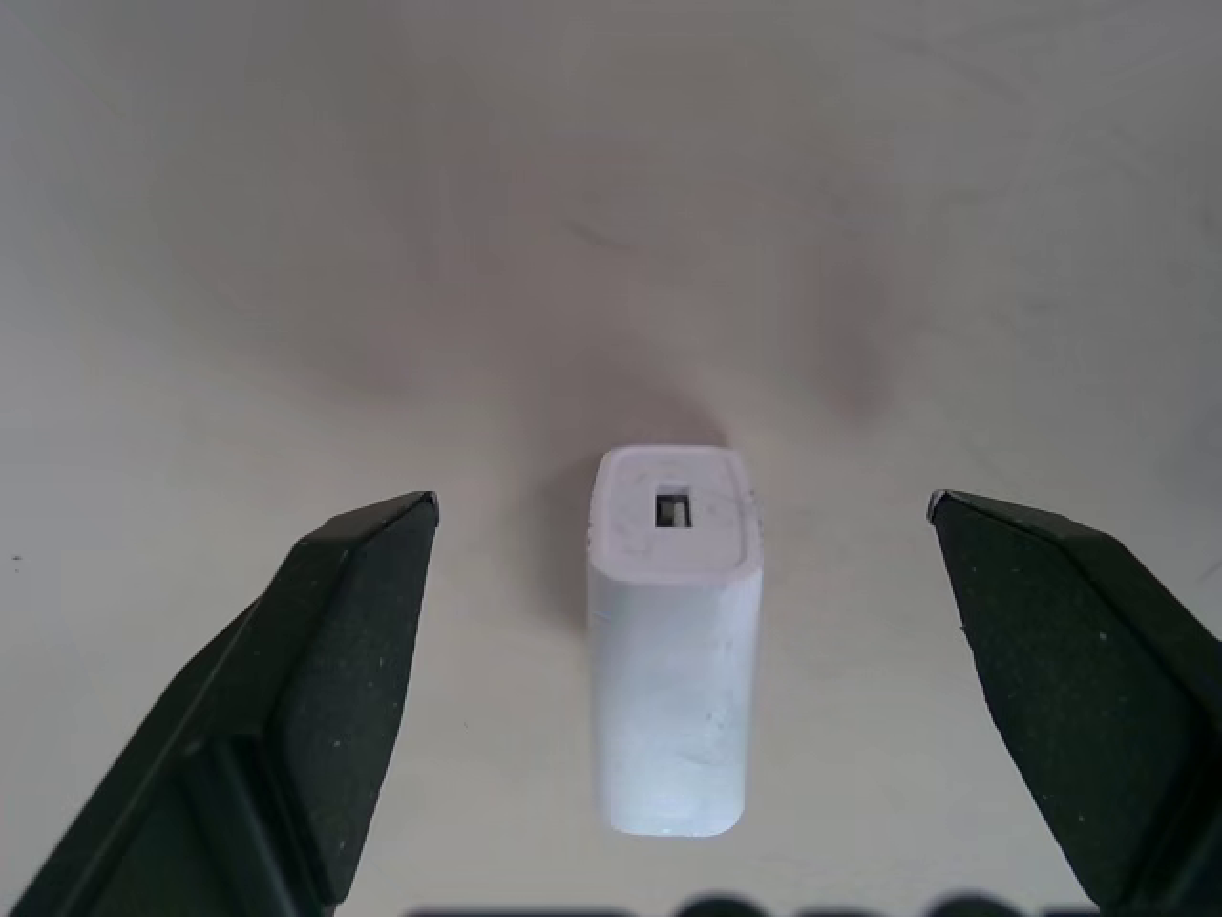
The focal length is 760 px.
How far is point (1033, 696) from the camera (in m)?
0.080
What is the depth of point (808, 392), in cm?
10.9
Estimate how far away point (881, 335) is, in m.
0.105
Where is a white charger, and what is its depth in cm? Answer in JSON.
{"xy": [671, 633], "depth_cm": 9.5}
